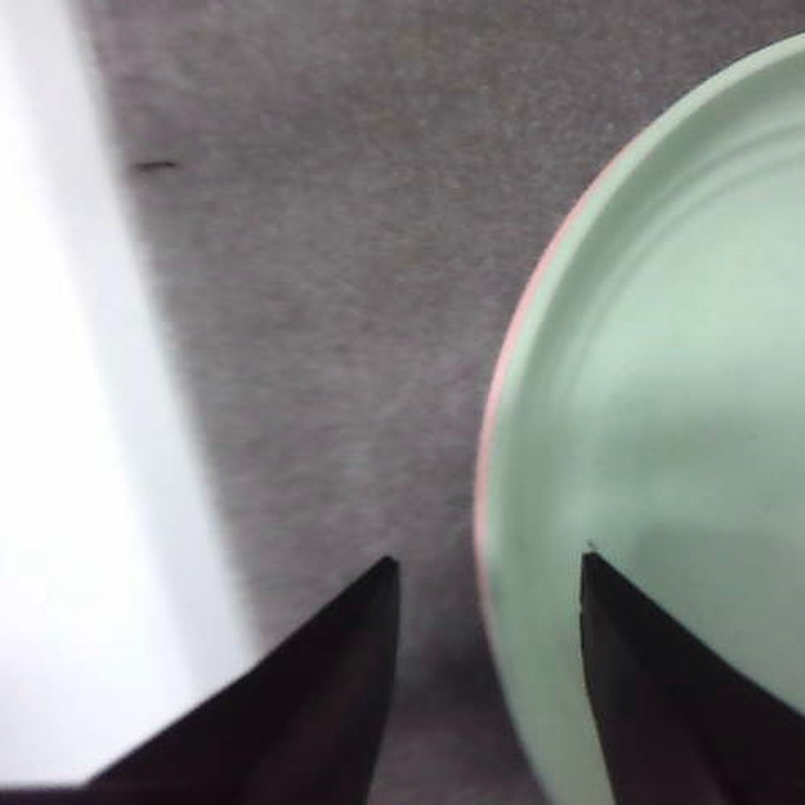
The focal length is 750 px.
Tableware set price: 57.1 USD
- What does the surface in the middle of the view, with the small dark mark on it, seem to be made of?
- It looks like a soft, fabric-like material.
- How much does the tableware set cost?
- 57.1 USD
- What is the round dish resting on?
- A greyish-brown surface
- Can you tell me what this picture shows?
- A close-up from above of a pale green round dish with a pink edge showing along its rim, on a greyish-brown surface, with two dark gripper fingers at the bottom and a bright white area on the left.
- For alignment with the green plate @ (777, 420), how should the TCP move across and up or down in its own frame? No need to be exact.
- right 7 cm, up 0 cm
